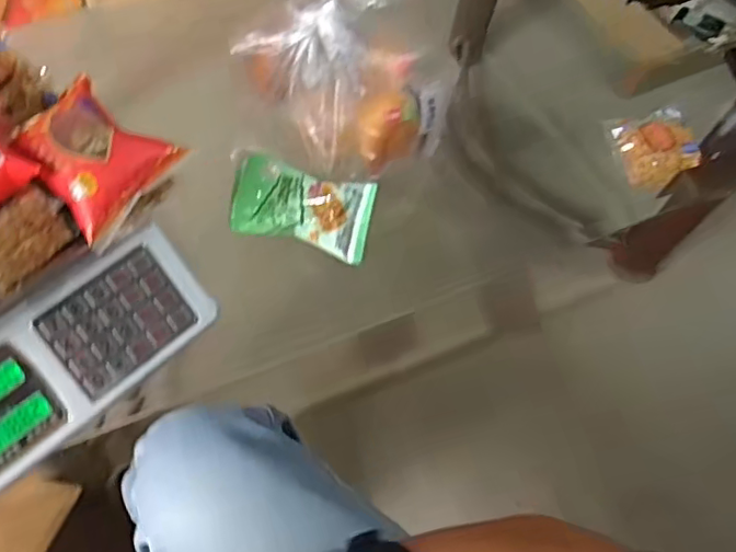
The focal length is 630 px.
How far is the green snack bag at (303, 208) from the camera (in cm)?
60.2
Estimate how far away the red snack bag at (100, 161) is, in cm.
46.2
